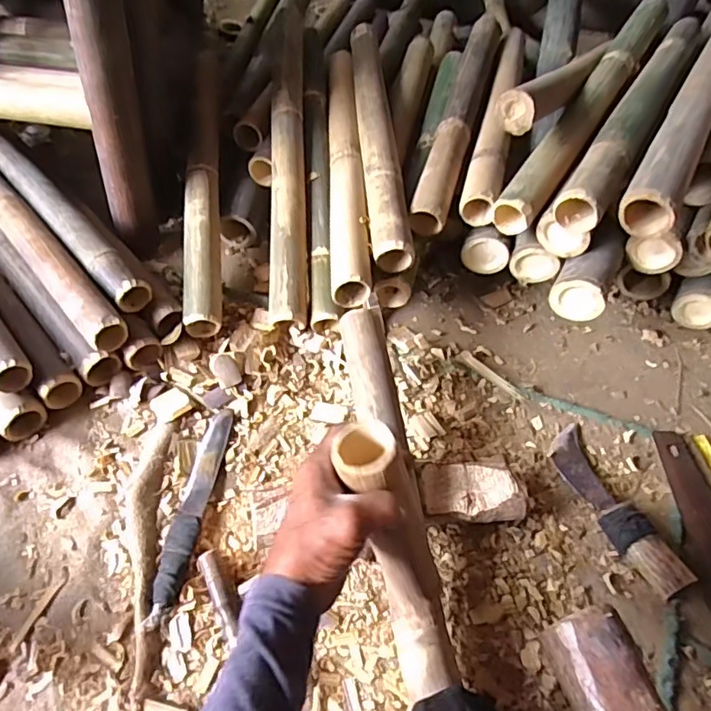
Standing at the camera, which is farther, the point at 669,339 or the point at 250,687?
the point at 669,339

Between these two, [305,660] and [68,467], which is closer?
[305,660]

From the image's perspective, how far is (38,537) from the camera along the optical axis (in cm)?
66.7

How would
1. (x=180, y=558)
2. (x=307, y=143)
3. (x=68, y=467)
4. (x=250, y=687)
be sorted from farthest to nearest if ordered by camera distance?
(x=307, y=143) → (x=68, y=467) → (x=180, y=558) → (x=250, y=687)

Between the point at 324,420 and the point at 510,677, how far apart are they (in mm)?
375

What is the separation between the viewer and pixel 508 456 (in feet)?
2.457

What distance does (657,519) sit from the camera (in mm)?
697

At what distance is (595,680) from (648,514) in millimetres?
353

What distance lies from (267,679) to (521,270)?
691 millimetres

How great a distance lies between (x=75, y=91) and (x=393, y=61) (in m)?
0.656

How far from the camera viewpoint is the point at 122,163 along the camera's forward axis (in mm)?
846

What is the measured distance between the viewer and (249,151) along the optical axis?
98.8 centimetres

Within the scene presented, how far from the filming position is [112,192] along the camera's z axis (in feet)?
2.906

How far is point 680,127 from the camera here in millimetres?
710

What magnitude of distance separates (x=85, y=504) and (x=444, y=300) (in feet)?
1.987

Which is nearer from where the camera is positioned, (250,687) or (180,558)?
(250,687)

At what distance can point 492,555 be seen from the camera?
66.8 centimetres

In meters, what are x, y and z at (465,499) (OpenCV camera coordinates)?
(0.131, 0.172, 0.658)

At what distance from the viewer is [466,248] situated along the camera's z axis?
85.8 centimetres

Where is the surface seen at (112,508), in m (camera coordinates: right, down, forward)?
(-0.302, 0.191, 0.687)

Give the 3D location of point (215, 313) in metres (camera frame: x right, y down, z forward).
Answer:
(-0.207, -0.062, 0.819)

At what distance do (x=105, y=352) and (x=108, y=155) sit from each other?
312 mm

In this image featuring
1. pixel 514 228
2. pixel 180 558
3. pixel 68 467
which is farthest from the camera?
pixel 514 228
